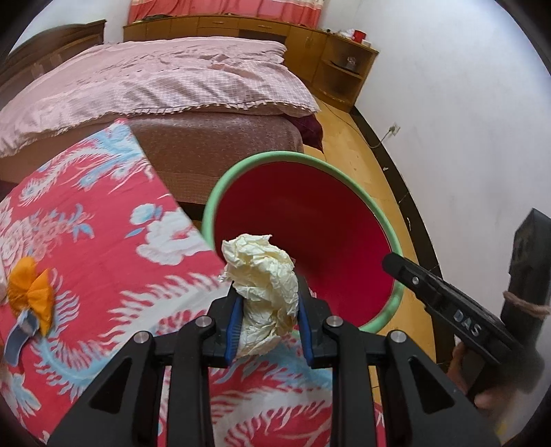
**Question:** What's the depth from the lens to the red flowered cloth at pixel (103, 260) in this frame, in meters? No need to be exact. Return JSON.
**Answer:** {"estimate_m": 0.13}

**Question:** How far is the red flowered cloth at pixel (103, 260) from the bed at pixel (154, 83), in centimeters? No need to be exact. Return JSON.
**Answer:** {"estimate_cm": 59}

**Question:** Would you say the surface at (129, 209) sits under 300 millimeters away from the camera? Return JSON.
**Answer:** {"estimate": true}

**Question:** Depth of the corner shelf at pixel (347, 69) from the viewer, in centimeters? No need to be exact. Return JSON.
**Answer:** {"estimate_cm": 167}

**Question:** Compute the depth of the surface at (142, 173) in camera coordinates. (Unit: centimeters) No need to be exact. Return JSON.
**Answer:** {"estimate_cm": 19}

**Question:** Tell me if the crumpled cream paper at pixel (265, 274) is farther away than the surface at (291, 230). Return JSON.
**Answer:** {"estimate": false}

